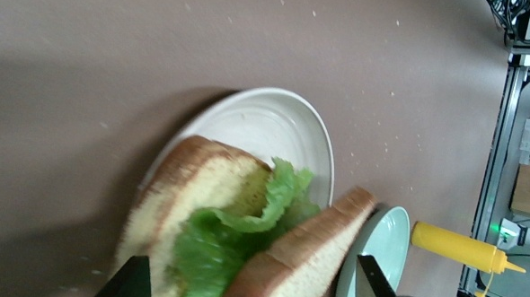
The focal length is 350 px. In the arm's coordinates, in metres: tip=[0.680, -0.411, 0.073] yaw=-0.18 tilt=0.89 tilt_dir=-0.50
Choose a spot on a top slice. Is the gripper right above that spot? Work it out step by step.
Top slice: at (295, 267)
Spot straight below the gripper: (211, 237)
Offset right in the image: about 0.023 m
Offset up in the image: about -0.014 m
Image right, in the arm's axes = (cos(yaw), sin(yaw)) = (cos(-0.18), sin(-0.18)) = (0.984, -0.179)
Image up, in the arm's axes = (-sin(yaw), cos(yaw)) = (0.179, 0.984)
Move = offset right * image right + offset up * image up = 0.023 * (0.984, -0.179) + (-0.014) * (0.179, 0.984) = (0.020, -0.018) m
Goal = tip + move = (0.680, -0.411) + (0.020, -0.018) = (0.700, -0.429) m
Distance to move = sqrt(0.020^2 + (-0.018)^2) = 0.027 m
Lined up (within 0.02 m)? 0.027 >= 0.02, so no
